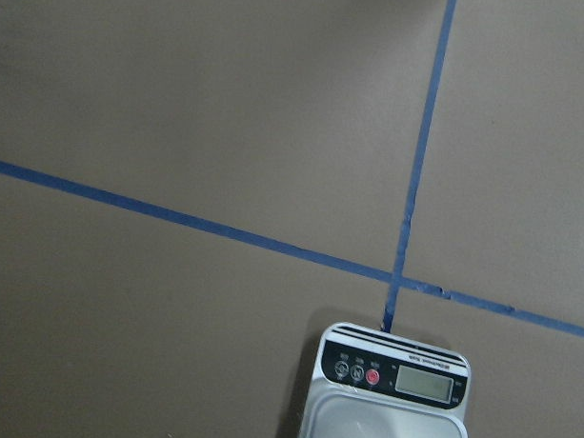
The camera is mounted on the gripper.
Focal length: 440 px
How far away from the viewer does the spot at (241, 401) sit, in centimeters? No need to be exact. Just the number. 39
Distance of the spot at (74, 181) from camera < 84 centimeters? yes
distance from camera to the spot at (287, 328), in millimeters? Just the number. 400
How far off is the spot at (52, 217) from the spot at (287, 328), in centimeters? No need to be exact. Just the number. 22
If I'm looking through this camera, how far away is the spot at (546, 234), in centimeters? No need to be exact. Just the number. 47
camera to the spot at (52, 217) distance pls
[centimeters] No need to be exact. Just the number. 37
